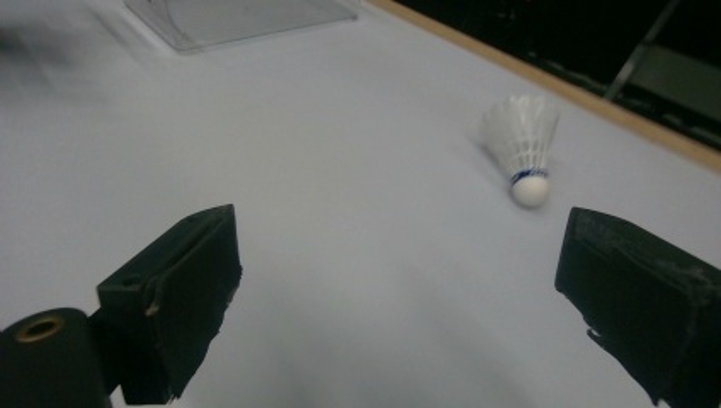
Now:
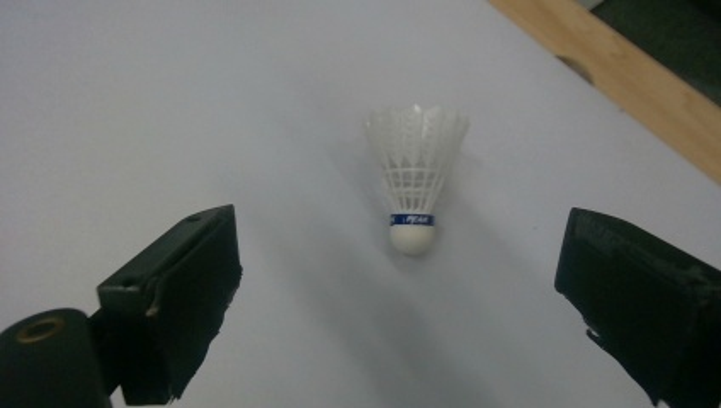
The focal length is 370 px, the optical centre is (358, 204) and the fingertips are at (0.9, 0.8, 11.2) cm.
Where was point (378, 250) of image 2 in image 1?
[503, 206]
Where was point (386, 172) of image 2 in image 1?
[506, 145]
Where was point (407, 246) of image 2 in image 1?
[528, 198]
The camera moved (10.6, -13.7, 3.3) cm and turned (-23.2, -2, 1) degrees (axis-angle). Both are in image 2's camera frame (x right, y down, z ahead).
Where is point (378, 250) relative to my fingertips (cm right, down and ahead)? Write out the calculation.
Match in image 1: (503, 206)
Lens distortion: small
With the camera's turn undone = (503, 206) rotated by (23.2, 2, -1) degrees = (530, 43)
Parallax in y = 43 - 250 = -207 px
Pixels from centre = 43 - 204 = -161 px
Depth = (focal length * move down - pixels from centre * move ahead) / parallax = (370 * (-13.7) - (-161) * 3.3) / (-207) = (-5069 - (-531.3)) / (-207) = -4537.7 / (-207) = 21.9 cm
Right of the camera = (x - centre x) * depth / focal length = (378 - 358) * 21.9 / 370 = 1.2 cm
Down from the camera = (y - centre y) * depth / focal length = (250 - 204) * 21.9 / 370 = 2.7 cm
From the fingertips = (right, down, depth) - fingertips = (1.2, 2.7, 21.9) - (0.9, 0.8, 11.2) = (0.3, 1.9, 10.7) cm
Between the fingers? no
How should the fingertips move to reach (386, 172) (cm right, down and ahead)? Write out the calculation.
Match in image 1: (506, 145)
Lens distortion: small
With the camera's turn undone = (506, 145) rotated by (23.2, 2, -1) degrees = (546, -36)
Parallax in y = -36 - 172 = -208 px
Pixels from centre = -36 - 204 = -240 px
Depth = (focal length * move down - pixels from centre * move ahead) / parallax = (370 * (-13.7) - (-240) * 3.3) / (-208) = (-5069 - (-792)) / (-208) = -4277 / (-208) = 20.6 cm
Right of the camera = (x - centre x) * depth / focal length = (386 - 358) * 20.6 / 370 = 1.6 cm
Down from the camera = (y - centre y) * depth / focal length = (172 - 204) * 20.6 / 370 = -1.8 cm
From the fingertips = (right, down, depth) - fingertips = (1.6, -1.8, 20.6) - (0.9, 0.8, 11.2) = (0.7, -2.6, 9.4) cm
Between the fingers? no
